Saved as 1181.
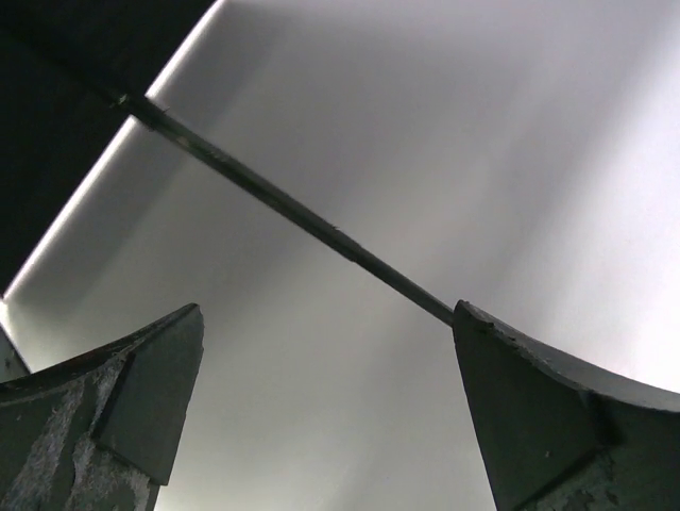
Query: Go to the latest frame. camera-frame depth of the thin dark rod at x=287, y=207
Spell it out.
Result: Thirty-seven centimetres
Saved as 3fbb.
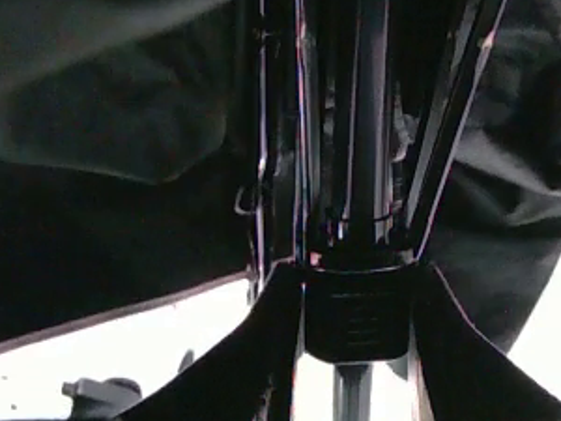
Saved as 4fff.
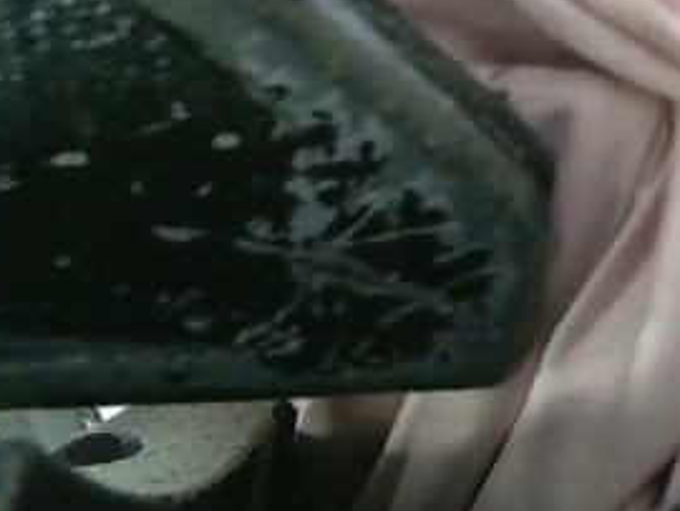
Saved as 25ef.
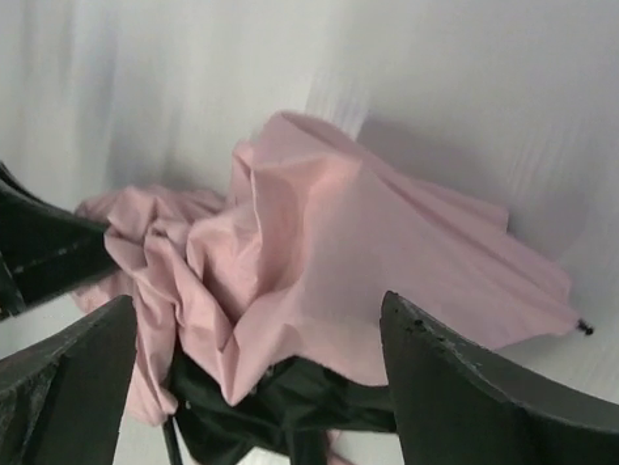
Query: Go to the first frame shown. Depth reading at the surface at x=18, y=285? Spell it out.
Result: Forty-seven centimetres
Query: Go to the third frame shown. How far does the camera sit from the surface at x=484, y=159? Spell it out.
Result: Five centimetres
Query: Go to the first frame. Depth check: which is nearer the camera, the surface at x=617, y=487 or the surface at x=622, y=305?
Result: The surface at x=617, y=487
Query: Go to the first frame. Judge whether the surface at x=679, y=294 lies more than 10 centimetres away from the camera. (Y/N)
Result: Y
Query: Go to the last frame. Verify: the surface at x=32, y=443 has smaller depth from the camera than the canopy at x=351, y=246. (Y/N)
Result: Y
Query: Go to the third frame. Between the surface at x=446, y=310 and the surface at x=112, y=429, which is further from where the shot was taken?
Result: The surface at x=112, y=429
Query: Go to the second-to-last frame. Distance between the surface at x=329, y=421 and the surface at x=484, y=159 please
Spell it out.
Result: Four centimetres
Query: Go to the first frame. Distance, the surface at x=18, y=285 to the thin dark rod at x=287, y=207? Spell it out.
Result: Thirty-five centimetres
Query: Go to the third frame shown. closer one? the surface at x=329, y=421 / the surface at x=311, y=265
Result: The surface at x=311, y=265
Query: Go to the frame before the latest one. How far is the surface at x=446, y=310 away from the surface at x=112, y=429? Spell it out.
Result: Four centimetres
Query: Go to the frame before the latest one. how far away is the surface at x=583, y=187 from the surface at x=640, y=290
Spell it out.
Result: One centimetre
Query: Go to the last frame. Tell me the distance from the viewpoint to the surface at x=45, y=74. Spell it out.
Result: Forty-one centimetres
